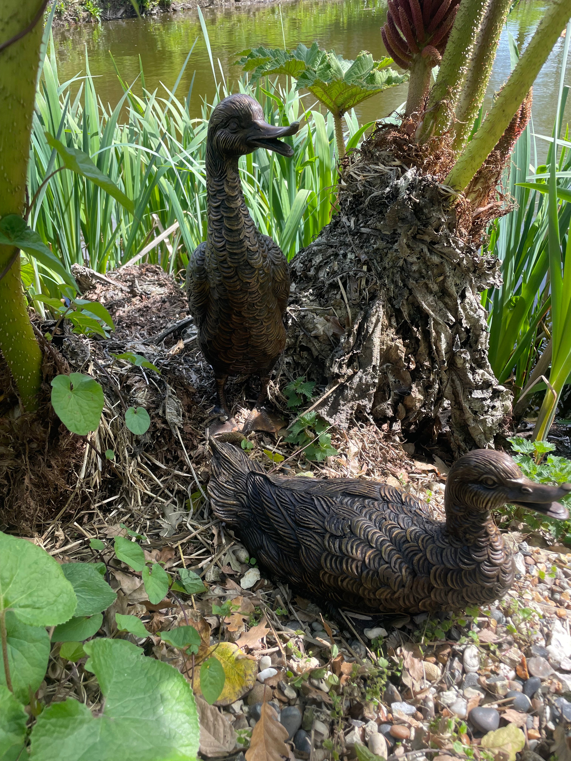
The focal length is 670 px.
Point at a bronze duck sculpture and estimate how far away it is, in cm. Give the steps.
Pixel: (237, 260)
Opposite edges: (237, 96), (246, 431)
Apparent size = sqrt((246 - 237)**2 + (431 - 96)**2) = 335 px
Physical size ~ 41.0 cm
Distance from the camera = focal length * physical size / apparent size = 670 * 41.0 / 335 = 82.0 cm
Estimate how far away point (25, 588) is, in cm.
54.4
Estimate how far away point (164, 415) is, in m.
0.904
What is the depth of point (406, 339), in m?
0.988
